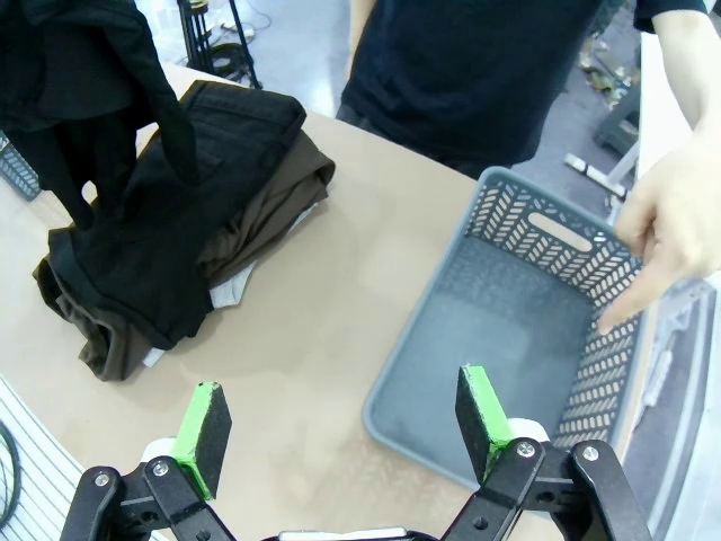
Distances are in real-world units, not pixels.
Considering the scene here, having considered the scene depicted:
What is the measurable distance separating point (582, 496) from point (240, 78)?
85.52 inches

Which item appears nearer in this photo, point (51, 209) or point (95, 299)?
point (95, 299)

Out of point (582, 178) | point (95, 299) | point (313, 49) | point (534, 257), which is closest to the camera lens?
point (95, 299)

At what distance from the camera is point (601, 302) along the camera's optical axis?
0.460m

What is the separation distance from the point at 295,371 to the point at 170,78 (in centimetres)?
58.1

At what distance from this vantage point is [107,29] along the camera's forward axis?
0.170 meters

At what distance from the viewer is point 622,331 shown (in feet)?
1.241

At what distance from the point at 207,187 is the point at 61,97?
222mm

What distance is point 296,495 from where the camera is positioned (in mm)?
383

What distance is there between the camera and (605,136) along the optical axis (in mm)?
1801

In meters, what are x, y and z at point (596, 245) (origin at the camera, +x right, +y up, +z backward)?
(0.270, 0.041, -0.413)

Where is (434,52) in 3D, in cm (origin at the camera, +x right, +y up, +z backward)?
(11.3, 34.4, -54.6)

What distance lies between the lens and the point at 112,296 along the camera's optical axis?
371 millimetres

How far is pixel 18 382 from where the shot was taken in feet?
1.312

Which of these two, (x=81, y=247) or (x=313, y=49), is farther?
(x=313, y=49)

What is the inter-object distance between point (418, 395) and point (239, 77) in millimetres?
1952

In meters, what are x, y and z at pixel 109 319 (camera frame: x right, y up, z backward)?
(-0.263, -0.041, -0.376)

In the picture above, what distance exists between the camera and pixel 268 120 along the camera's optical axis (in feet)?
1.412

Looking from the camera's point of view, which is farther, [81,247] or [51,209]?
[51,209]

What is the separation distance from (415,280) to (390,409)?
0.157 m

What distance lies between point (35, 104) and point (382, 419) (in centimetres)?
41.4

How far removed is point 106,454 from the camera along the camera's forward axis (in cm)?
38.0

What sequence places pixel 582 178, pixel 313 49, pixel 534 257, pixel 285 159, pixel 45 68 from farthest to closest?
pixel 313 49
pixel 582 178
pixel 534 257
pixel 285 159
pixel 45 68
